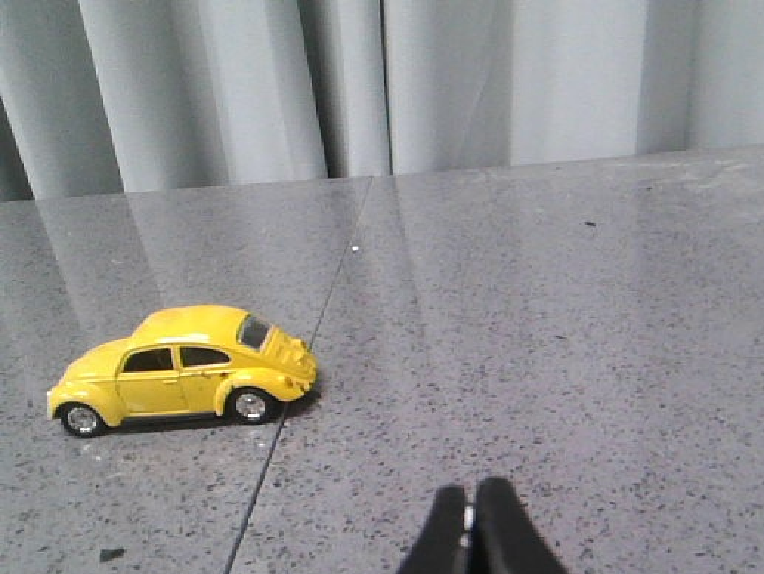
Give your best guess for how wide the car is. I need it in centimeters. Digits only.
4.6
